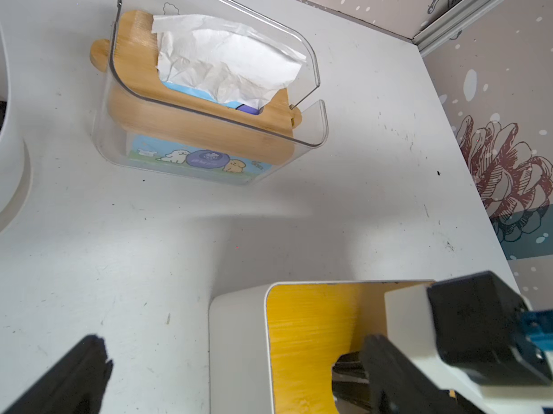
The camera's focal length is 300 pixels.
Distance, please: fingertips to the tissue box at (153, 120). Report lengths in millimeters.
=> 160
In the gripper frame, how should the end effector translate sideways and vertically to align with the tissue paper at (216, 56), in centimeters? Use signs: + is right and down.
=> [-1.6, -6.0]
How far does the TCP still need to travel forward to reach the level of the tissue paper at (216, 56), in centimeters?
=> 18.9
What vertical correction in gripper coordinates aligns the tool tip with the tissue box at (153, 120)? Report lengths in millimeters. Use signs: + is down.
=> -24
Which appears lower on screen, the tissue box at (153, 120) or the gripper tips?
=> the gripper tips
